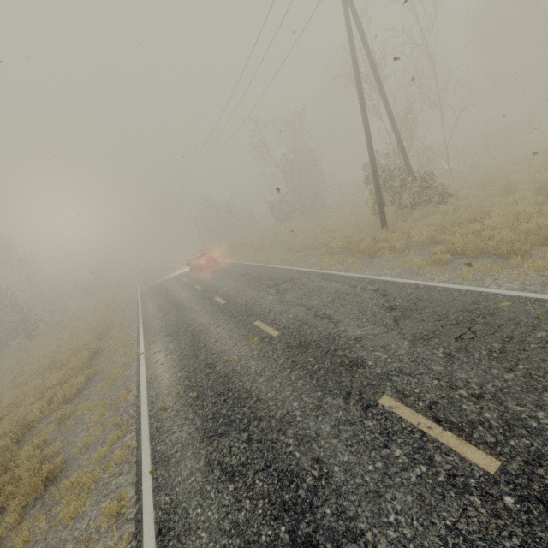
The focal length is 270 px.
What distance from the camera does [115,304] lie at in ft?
80.1

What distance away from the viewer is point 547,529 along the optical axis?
2.30 metres

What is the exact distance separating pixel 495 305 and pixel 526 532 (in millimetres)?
3874

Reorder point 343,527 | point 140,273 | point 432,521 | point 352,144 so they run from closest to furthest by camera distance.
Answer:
point 432,521
point 343,527
point 140,273
point 352,144

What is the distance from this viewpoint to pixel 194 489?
406 centimetres

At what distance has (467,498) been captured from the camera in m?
2.69

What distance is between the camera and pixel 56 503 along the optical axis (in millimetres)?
5195

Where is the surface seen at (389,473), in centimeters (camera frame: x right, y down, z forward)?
(133, 231, 317)

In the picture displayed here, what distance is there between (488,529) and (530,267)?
5756 millimetres

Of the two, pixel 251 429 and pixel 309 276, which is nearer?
pixel 251 429

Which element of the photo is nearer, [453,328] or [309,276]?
[453,328]

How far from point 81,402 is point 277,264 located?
33.9 ft

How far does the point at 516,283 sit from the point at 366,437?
192 inches

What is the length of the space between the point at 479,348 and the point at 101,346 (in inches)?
594

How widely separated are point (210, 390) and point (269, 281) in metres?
6.59

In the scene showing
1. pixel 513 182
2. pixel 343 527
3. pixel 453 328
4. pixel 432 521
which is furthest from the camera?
pixel 513 182

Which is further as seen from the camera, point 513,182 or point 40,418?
point 513,182

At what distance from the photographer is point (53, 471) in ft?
19.4

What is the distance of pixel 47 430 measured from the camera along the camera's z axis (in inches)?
316

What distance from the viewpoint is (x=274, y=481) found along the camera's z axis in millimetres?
3648

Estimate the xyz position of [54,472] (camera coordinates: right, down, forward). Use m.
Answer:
(-4.74, 4.28, 5.92)

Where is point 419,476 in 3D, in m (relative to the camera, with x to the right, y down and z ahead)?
(1.60, 2.24, 3.03)

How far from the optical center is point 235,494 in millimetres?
3715
